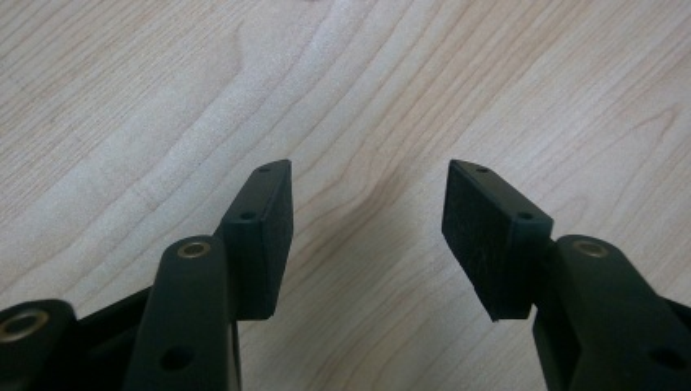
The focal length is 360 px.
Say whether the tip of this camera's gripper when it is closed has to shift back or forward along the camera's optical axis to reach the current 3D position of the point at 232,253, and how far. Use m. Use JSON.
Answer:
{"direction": "back", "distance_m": 0.037}

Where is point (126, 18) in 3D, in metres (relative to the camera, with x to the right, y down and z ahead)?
(-0.080, -0.064, 0.127)

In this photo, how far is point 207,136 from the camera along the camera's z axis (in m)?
0.12

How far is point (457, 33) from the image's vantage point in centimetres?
13.0

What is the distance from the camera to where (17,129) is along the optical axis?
0.12m

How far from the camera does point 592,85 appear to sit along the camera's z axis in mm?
130

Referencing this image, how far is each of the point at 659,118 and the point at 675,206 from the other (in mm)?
33

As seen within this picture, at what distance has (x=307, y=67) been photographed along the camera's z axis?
0.13 metres

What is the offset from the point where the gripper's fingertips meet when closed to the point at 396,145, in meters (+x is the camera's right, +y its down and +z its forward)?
(0.008, -0.020, 0.015)

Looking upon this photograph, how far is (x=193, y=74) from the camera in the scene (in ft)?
0.41

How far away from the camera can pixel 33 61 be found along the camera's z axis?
4.93 inches

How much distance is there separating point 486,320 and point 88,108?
6.24 inches

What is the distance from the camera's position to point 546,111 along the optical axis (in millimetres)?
129

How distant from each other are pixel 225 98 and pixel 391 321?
0.10m

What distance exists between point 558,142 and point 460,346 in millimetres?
81

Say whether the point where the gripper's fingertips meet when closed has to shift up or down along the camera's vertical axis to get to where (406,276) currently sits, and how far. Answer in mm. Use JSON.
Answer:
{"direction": "down", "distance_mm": 26}

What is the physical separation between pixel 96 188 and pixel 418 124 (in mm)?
115

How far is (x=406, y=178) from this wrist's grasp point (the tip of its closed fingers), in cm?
2.0

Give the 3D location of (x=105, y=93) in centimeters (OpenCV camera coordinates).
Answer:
(-8.6, -3.6, 12.5)

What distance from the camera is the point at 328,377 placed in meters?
0.12

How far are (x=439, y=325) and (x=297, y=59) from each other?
10.7cm

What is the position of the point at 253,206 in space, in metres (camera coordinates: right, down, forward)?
(-0.021, 0.002, 0.079)
